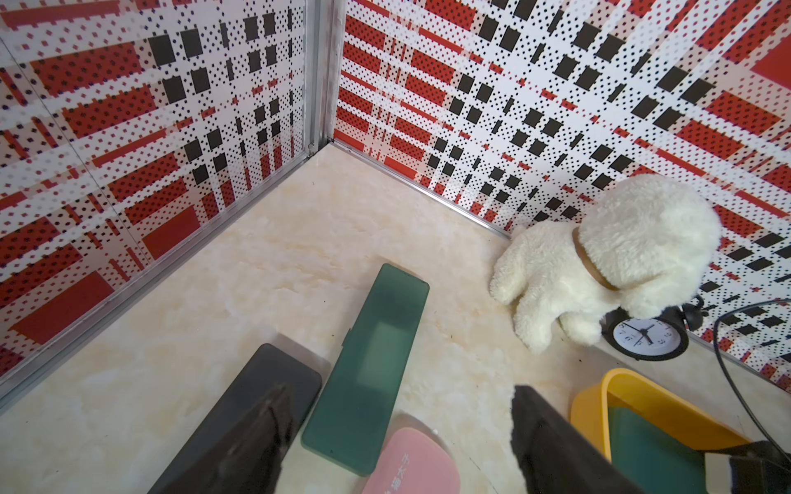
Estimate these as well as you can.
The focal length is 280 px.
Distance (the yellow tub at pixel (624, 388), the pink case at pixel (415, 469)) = 10 inches.
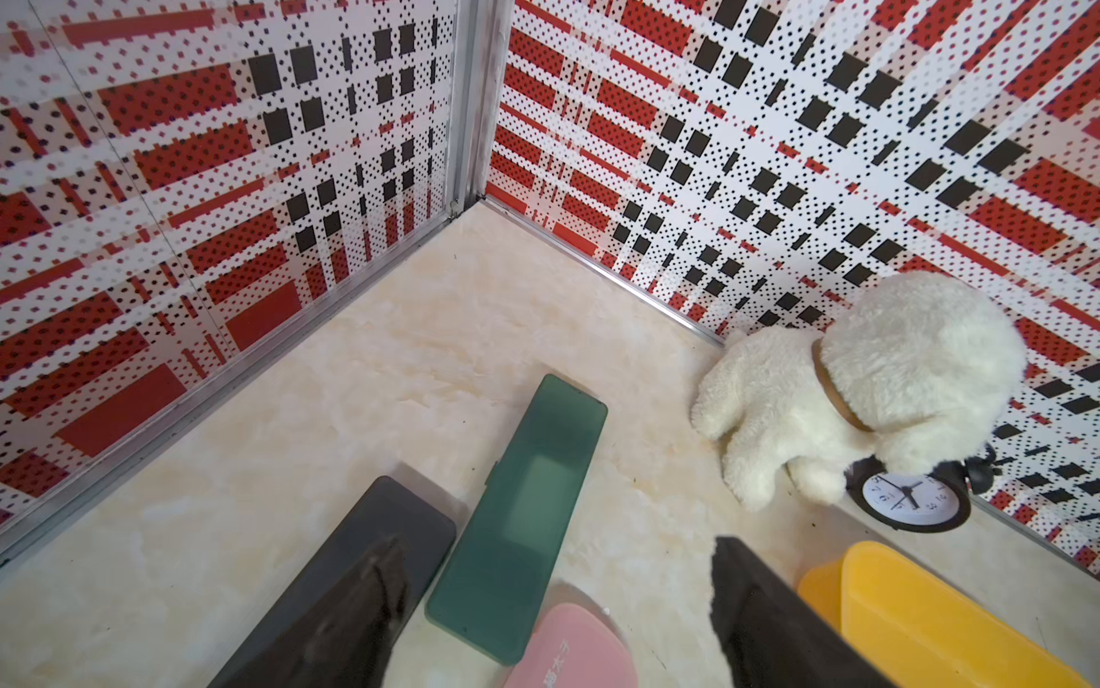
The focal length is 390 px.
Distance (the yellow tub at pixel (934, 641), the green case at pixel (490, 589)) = 15 inches.
